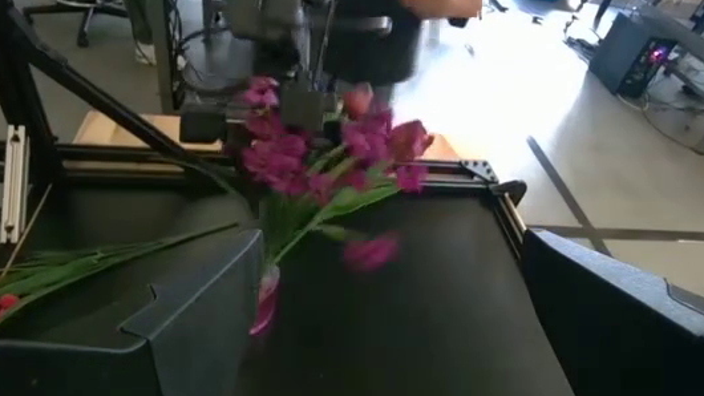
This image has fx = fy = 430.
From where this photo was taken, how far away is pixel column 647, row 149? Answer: 2631 millimeters.
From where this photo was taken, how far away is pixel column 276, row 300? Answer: 574 millimeters.
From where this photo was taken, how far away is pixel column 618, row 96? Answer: 3090 millimeters.
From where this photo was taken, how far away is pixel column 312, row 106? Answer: 371 millimeters.
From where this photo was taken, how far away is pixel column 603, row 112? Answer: 2883 millimeters.
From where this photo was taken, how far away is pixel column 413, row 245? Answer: 683 millimeters.
